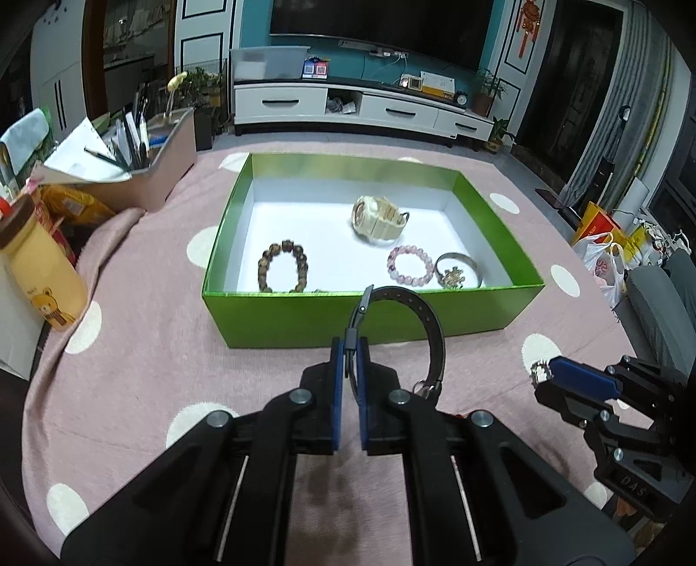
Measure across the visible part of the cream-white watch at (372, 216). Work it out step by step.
Real size ≈ 6.6 cm
Edge pixels: (352, 215), (407, 220)
Apparent size = √((407 - 352)² + (220 - 215)²) = 55 px
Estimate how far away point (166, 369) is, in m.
0.17
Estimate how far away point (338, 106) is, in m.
1.57
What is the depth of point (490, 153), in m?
2.14
